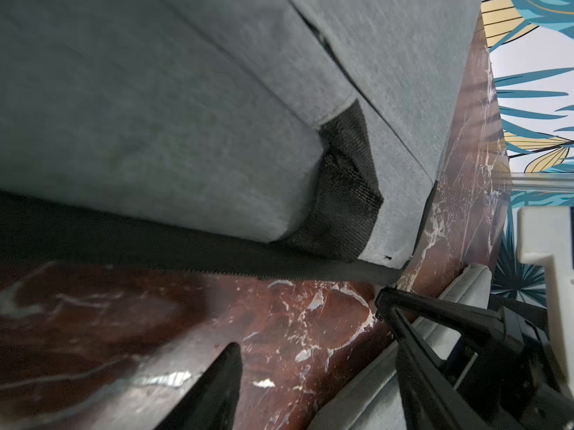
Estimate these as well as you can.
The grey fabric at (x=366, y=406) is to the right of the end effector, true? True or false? true
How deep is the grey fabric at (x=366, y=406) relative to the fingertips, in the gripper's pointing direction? Something like 26 mm.
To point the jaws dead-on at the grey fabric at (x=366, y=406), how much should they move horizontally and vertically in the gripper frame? Go 31 mm to the right and 90 mm down.
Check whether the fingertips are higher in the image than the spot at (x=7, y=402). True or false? True.
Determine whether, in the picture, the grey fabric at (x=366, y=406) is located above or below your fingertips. In the picture, the grey fabric at (x=366, y=406) is below the fingertips.
